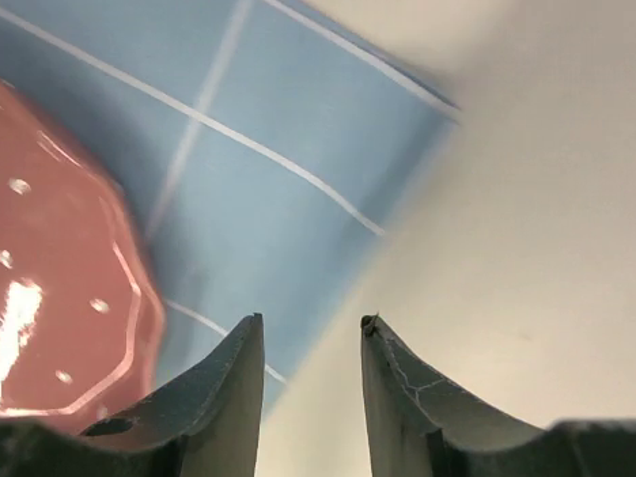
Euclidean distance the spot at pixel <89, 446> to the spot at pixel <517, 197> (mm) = 187
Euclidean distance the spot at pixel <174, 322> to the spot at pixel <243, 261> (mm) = 47
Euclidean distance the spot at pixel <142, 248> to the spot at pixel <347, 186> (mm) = 83
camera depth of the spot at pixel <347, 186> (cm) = 20.2
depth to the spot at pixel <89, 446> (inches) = 1.6
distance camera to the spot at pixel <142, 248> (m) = 0.207
